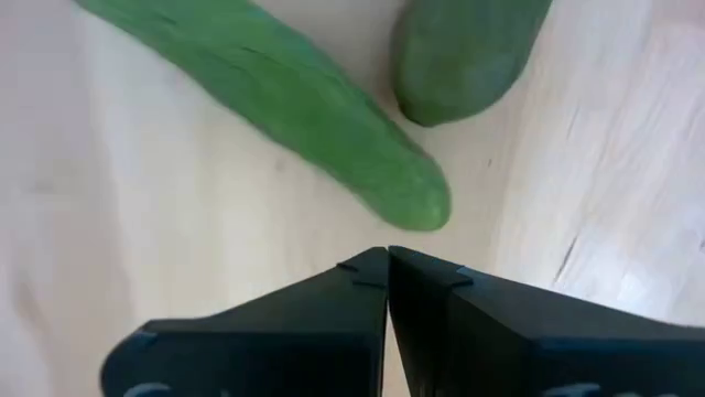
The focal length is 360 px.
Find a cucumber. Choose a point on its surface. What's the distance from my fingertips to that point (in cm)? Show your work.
Where the fingertips would meet: pixel (388, 264), depth ≈ 11.0 cm
Cucumber: pixel (464, 40), depth ≈ 12.2 cm
Forward = object depth − fingertip depth = 12.2 − 11.0 = 1.2 cm
Right of the fingertips ≈ 2.7 cm
Down from the fingertips ≈ -7.5 cm
Straight-line distance = √(forward² + right² + down²) = √(1.2² + 2.7² + (-7.5)²) = 8.1 cm
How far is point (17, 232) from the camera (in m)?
0.161
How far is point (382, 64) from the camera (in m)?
0.156
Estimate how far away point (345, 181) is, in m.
0.168
